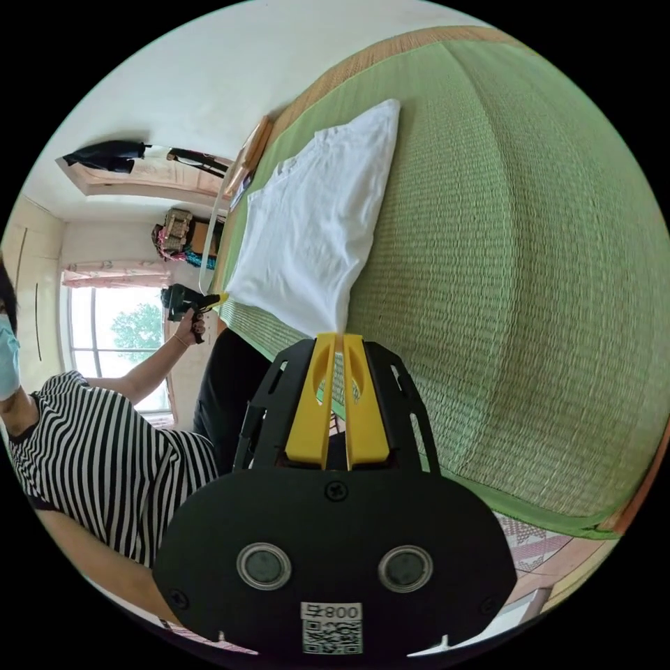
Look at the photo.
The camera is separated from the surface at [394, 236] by 0.177 metres.
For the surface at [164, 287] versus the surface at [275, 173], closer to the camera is the surface at [275, 173].
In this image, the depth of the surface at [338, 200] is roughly 0.220 metres.
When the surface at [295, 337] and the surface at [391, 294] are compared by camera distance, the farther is the surface at [295, 337].
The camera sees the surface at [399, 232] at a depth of 0.173 metres.
